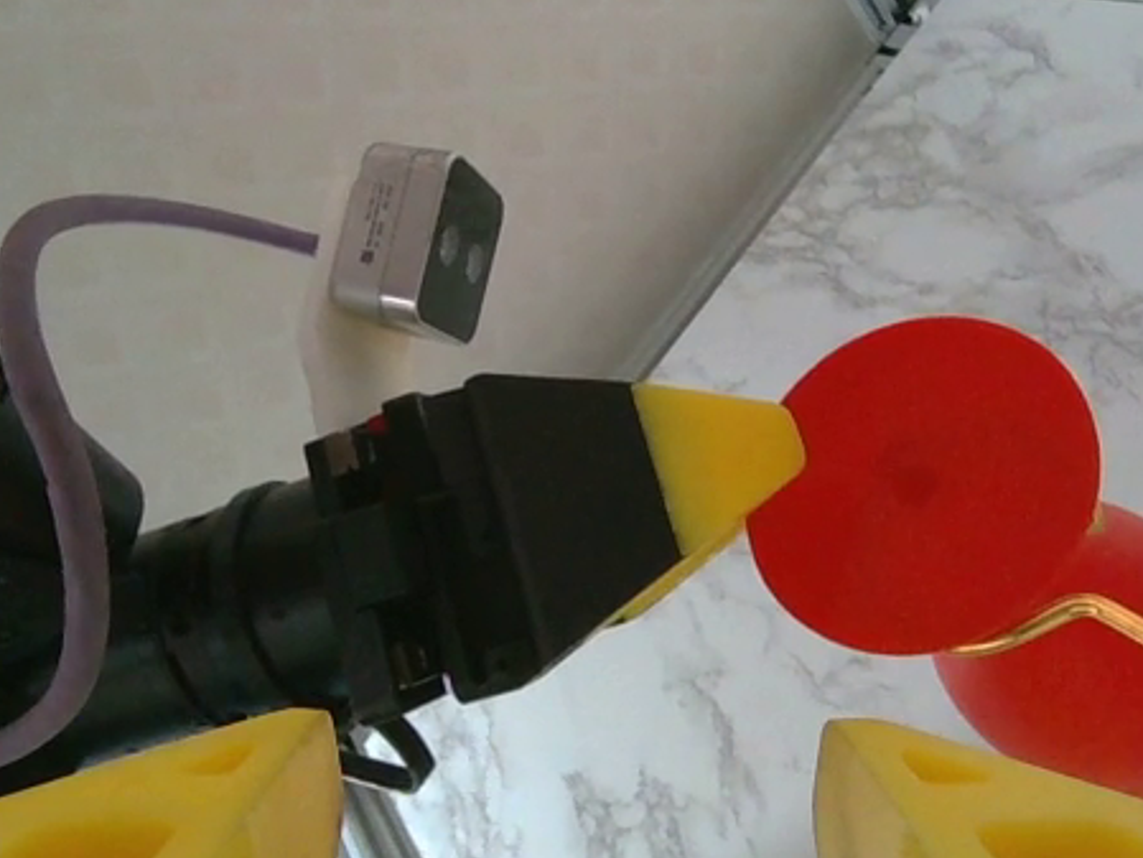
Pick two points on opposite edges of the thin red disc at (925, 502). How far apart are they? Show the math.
Actual span ≈ 7.2 cm
Edges: (881, 653), (980, 321)
Span in the image = √((980 - 881)² + (653 - 321)²) = 346 px
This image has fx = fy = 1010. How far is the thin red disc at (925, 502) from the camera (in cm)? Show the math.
Depth = focal length · actual span / span in the image = 1010 · 7.2 / 346 = 21.0 cm
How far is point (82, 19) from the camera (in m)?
0.522
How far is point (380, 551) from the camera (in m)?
0.200
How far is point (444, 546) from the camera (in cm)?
20.8
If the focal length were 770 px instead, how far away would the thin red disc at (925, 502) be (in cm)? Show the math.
Depth = focal length · actual span / span in the image = 770 · 7.2 / 346 = 16.0 cm
